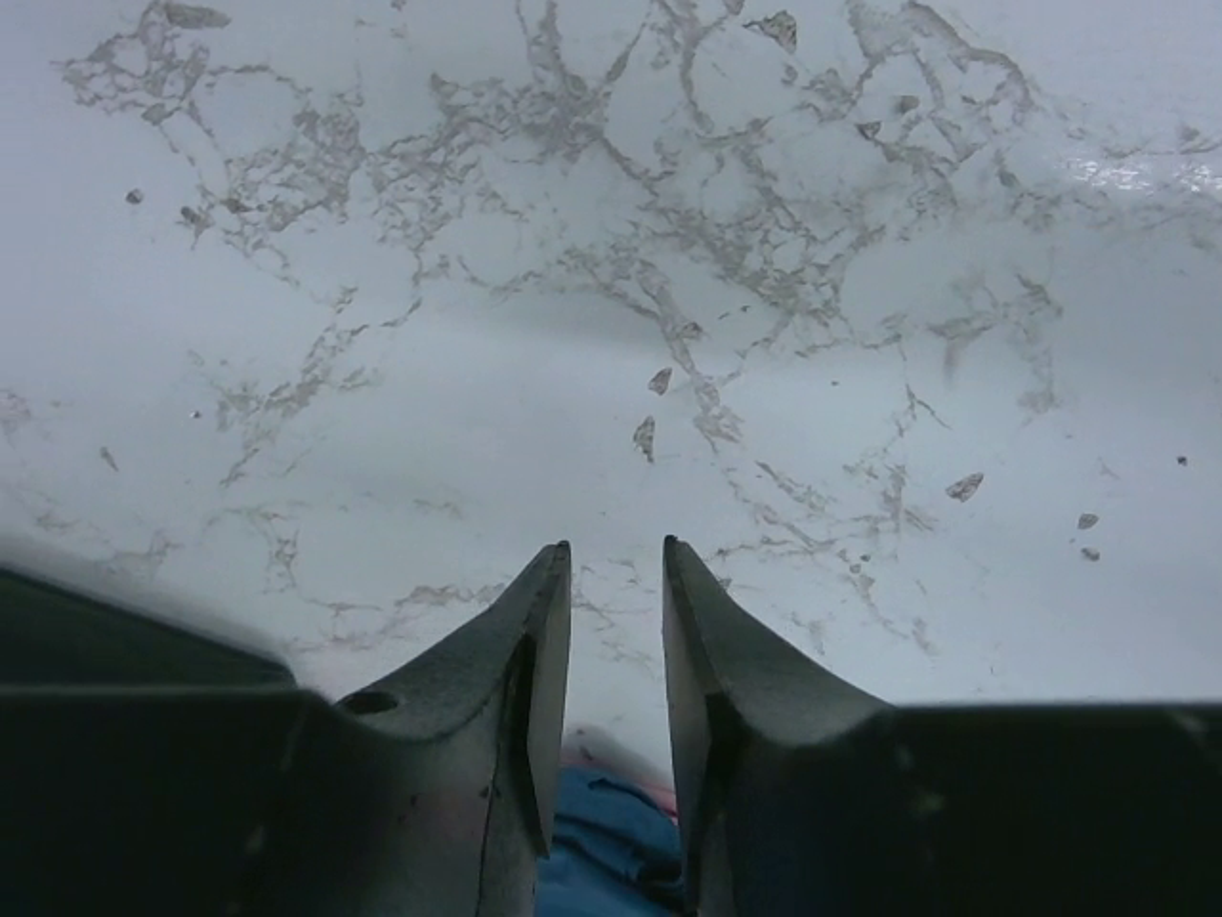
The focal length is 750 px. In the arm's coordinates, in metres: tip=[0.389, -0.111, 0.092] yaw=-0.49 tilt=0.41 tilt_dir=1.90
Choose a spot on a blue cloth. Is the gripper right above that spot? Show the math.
Blue cloth: at (617, 858)
Spot straight below the gripper: (700, 376)
Gap right in the picture ≈ -0.018 m
Gap up in the picture ≈ -0.219 m
Picture right, in the arm's axes = (cos(yaw), sin(yaw)) = (cos(-0.49), sin(-0.49)) = (0.882, -0.471)
Picture up, in the arm's axes = (-sin(yaw), cos(yaw)) = (0.471, 0.882)
Move = gap right · picture right + gap up · picture up = -0.018 · (0.882, -0.471) + (-0.219) · (0.471, 0.882) = (-0.119, -0.185) m
New position = tip + move = (0.389, -0.111) + (-0.119, -0.185) = (0.270, -0.296) m
Distance to move = √((-0.119)² + (-0.185)²) = 0.220 m
Lined up (within 0.02 m)? 0.220 ≥ 0.02, so no
